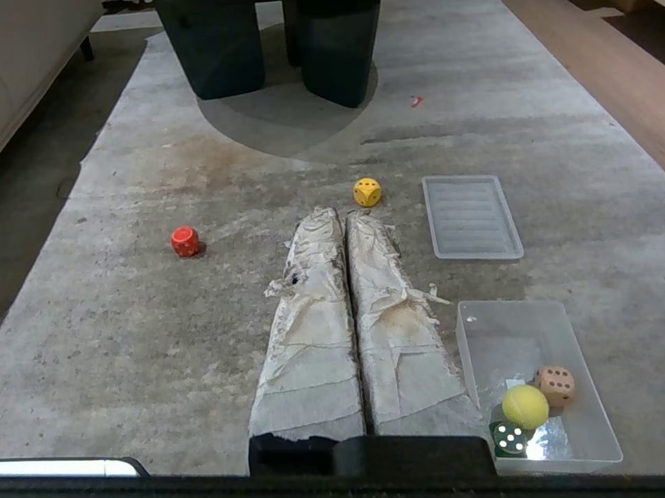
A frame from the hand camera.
Prompt: Where along the depth axis is the surface at (126, 65), counting from the camera? (in inches)
Response: Depth: 67.3in.

Prompt: Where along the depth axis is the surface at (485, 139), counting from the camera? (in inches)
Response: I'd say 50.3in.

Prompt: Of the dark green die at (509, 438) and the surface at (517, 50), which is a longer way from the camera?
Response: That's the surface at (517, 50).

Prompt: Let me know the depth of the tan die at (554, 385). (in inches)
Response: 28.5in, roughly.

Prompt: Depth reading at the tennis ball at (525, 407)? (in inches)
Response: Looks like 27.5in.

Prompt: Which is farther away in this picture, the surface at (37, 422) or the surface at (157, 131)?
Response: The surface at (157, 131) sits farther back.

